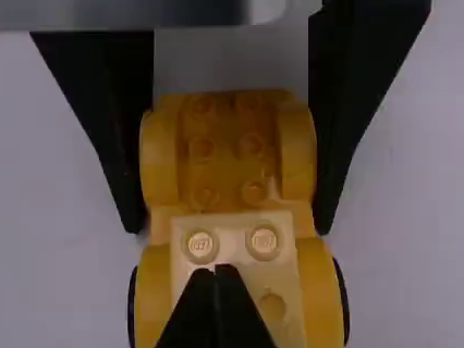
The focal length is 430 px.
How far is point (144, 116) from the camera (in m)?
0.136
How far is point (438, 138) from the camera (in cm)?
16.5
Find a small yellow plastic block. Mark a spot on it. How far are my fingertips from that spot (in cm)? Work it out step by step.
Where the fingertips would meet: pixel (216, 290), depth ≈ 9.5 cm
Small yellow plastic block: pixel (228, 159), depth ≈ 13.4 cm
Ahead = object depth - fingertip depth = 13.4 - 9.5 = 3.9 cm
Right of the fingertips ≈ 0.4 cm
Down from the fingertips ≈ -2.7 cm
Straight-line distance = √(ahead² + right² + down²) = √(3.9² + 0.4² + (-2.7)²) = 4.8 cm
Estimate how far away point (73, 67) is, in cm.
11.2
